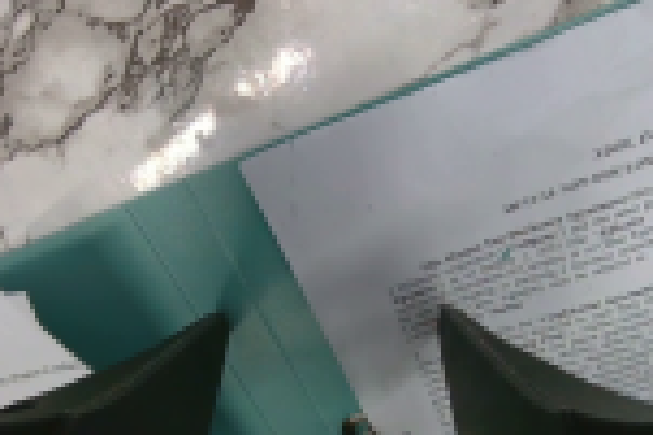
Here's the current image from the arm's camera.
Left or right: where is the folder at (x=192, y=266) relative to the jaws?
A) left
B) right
A
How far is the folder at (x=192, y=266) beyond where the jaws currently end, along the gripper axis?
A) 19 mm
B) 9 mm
B
